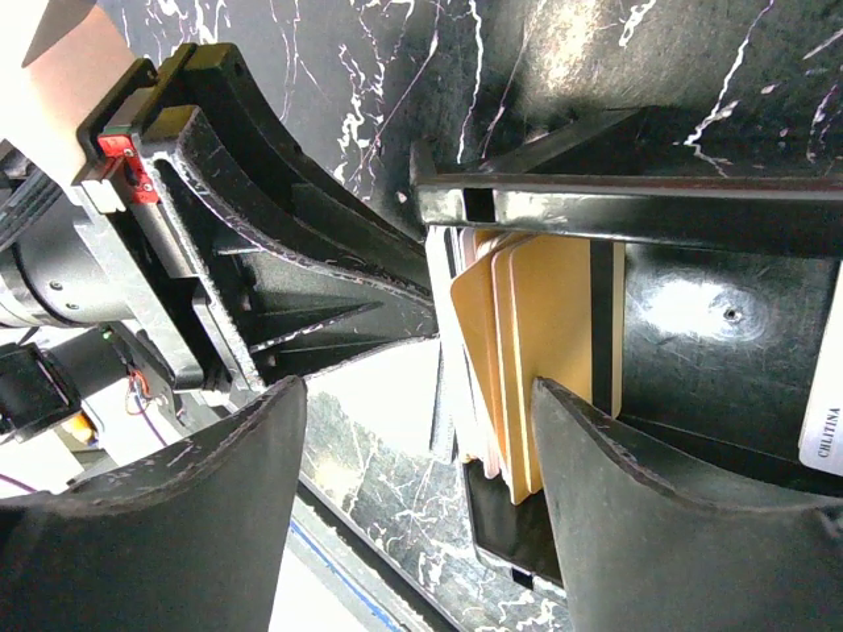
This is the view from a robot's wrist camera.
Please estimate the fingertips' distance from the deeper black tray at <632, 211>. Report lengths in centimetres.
8.5 cm
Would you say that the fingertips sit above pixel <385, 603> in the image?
yes
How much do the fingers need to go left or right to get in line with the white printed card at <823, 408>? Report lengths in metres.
right by 0.118 m
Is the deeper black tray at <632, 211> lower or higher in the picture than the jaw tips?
higher
